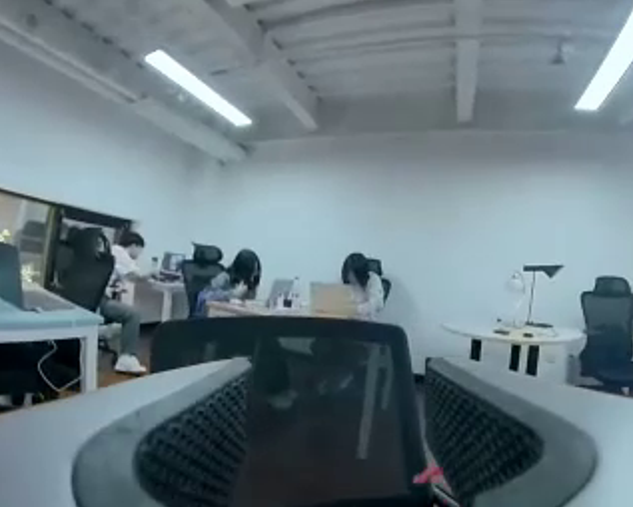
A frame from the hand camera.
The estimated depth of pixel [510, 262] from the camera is 8 ft.
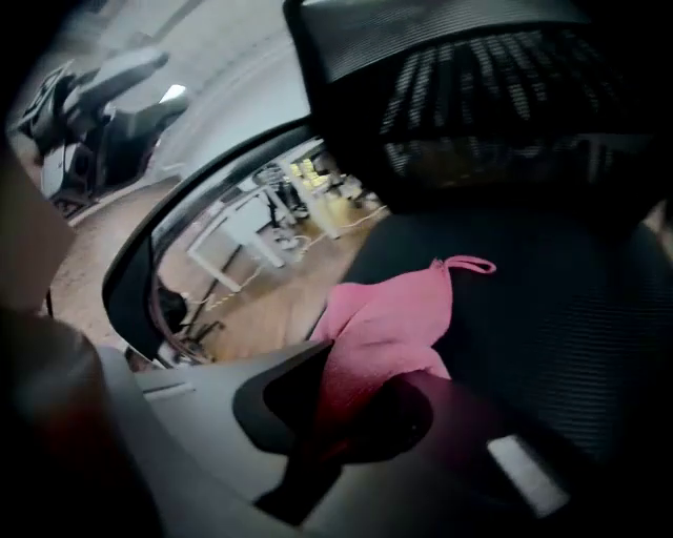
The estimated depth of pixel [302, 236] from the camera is 6 ft.
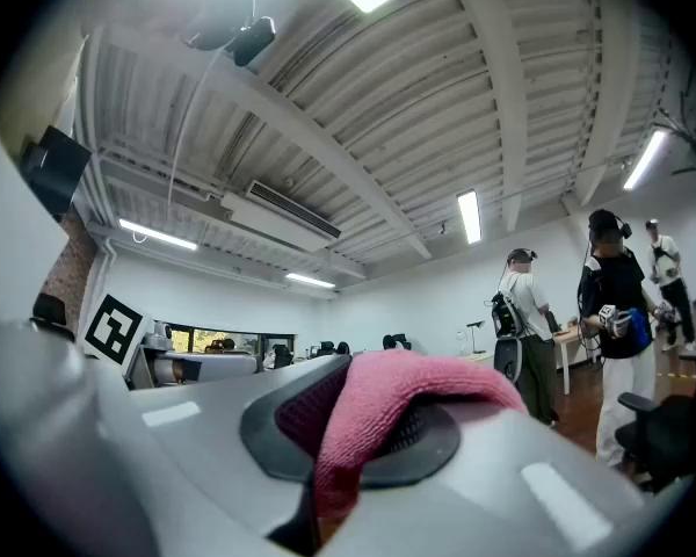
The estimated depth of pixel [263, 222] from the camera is 7 ft.
